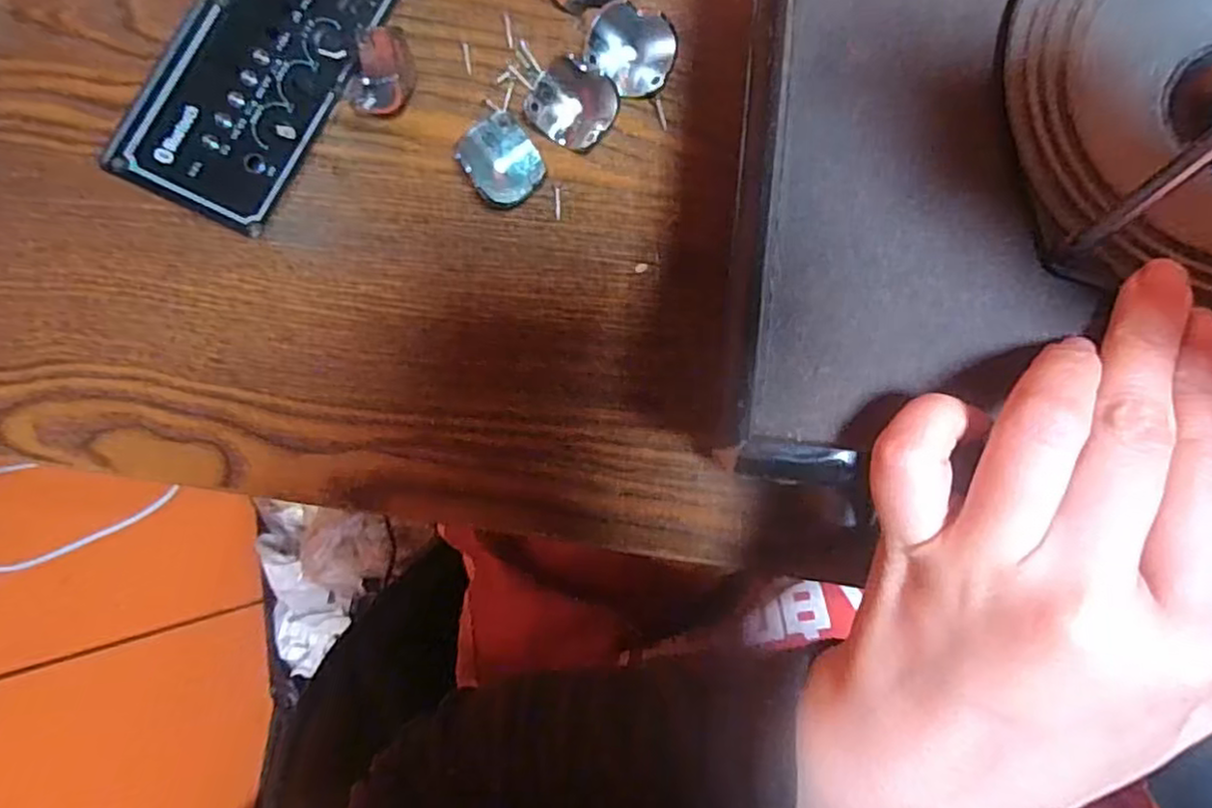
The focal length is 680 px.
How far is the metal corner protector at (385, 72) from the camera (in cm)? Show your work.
Endpoints: (382, 26), (382, 119)
Real size ≈ 4.0 cm
Apparent size = 119 - 26 = 93 px
Distance = focal length * real size / apparent size = 680 * 4.0 / 93 = 29.2 cm
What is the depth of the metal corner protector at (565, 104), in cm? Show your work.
Endpoints: (533, 83), (610, 130)
Real size ≈ 3.7 cm
Apparent size = sqrt((610 - 533)^2 + (130 - 83)^2) = 90 px
Distance = focal length * real size / apparent size = 680 * 3.7 / 90 = 28.0 cm
